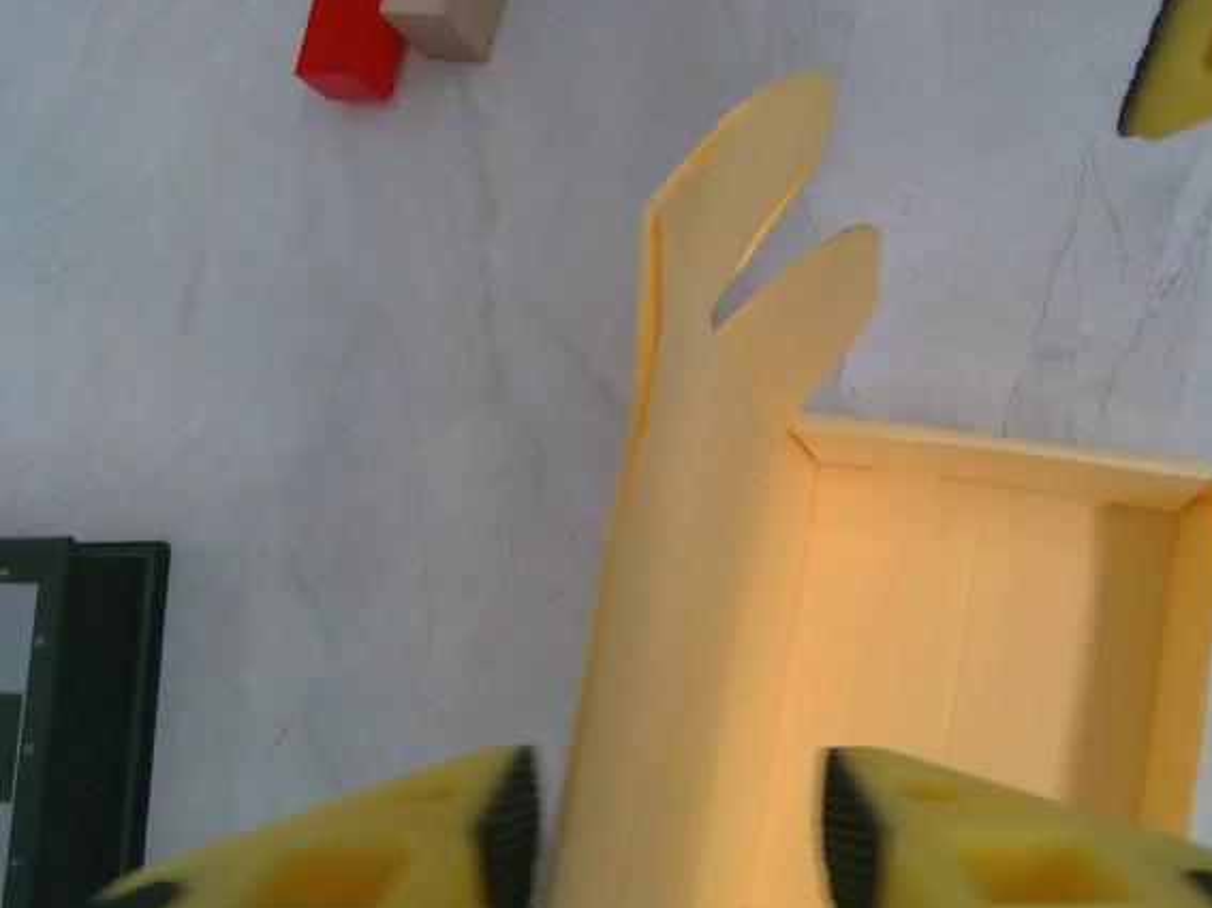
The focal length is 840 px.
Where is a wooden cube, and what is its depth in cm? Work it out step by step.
Pixel: (443, 3)
Endpoints: (381, 10), (501, 10)
Apparent size = 501 - 381 = 120 px
True size: about 4.5 cm
Depth = focal length * true size / apparent size = 840 * 4.5 / 120 = 31.5 cm
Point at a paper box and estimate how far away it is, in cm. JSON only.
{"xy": [980, 605], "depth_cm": 23.7}
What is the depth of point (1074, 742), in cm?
22.4
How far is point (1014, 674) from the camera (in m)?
0.232
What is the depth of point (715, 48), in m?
0.291
